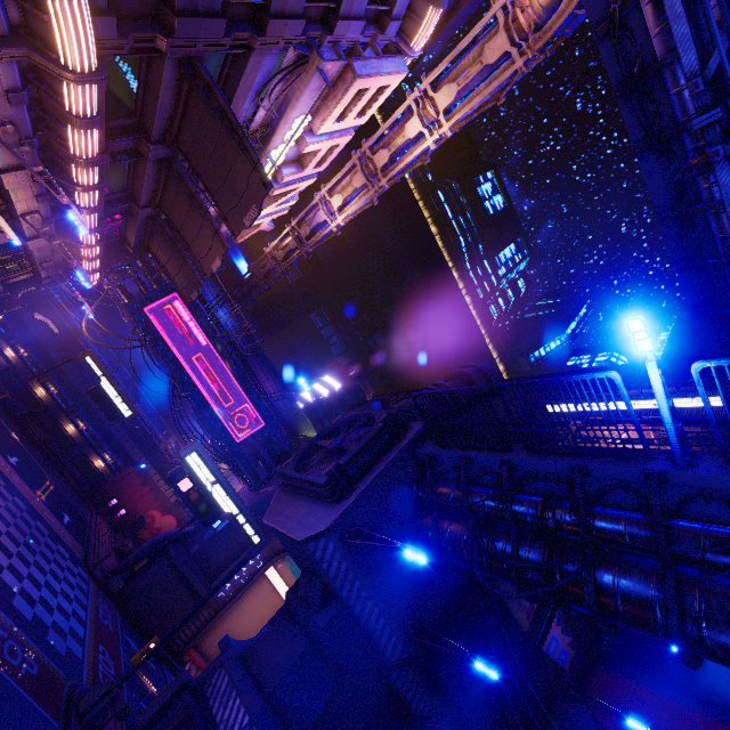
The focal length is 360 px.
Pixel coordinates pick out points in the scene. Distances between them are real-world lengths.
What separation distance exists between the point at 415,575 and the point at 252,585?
2202 cm

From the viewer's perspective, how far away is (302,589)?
13.1 m

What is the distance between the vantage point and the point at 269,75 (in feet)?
45.3

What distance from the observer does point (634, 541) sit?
7.91m

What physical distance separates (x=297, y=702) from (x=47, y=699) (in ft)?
24.2

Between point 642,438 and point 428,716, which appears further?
point 428,716

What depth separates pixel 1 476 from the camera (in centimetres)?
2117

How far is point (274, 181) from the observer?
66.5 ft

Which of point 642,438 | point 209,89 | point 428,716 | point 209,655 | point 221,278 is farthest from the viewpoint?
point 221,278

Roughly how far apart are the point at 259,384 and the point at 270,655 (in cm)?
2077

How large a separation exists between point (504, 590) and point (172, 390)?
26496 mm

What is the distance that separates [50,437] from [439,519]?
4710cm

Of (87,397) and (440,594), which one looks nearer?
(440,594)

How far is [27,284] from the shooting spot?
62.6ft

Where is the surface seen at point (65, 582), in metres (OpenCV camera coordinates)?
(-15.14, 10.99, 18.45)

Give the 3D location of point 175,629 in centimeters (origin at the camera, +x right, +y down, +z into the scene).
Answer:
(-686, 953, 1318)

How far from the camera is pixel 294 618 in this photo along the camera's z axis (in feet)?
41.7

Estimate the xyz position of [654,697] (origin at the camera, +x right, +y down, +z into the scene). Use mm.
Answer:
(15472, 17792, 19531)

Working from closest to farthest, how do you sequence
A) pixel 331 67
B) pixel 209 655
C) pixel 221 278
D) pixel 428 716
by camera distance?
pixel 331 67 → pixel 428 716 → pixel 209 655 → pixel 221 278

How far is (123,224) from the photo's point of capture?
19.8 m

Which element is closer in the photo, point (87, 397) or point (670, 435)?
point (670, 435)

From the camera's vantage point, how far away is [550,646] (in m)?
20.8

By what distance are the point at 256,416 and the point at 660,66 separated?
29130 millimetres
